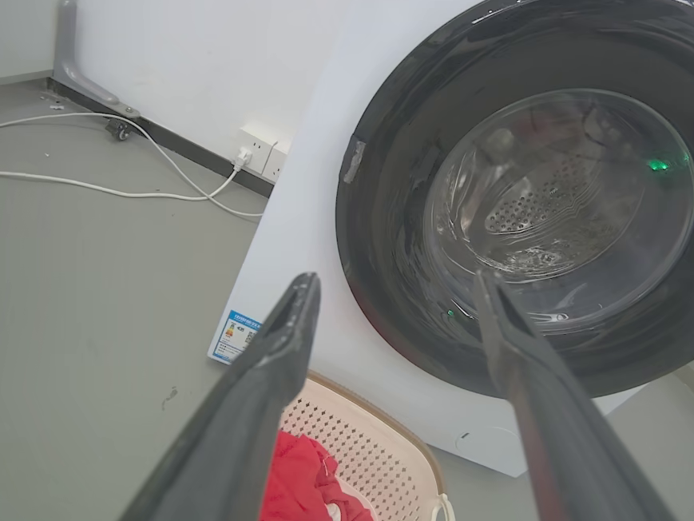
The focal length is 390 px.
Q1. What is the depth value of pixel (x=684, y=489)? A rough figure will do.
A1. 91 cm

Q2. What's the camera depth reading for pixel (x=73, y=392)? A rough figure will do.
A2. 61 cm

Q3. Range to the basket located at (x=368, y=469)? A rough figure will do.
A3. 60 cm

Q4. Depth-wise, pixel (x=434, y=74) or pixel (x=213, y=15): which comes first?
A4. pixel (x=434, y=74)

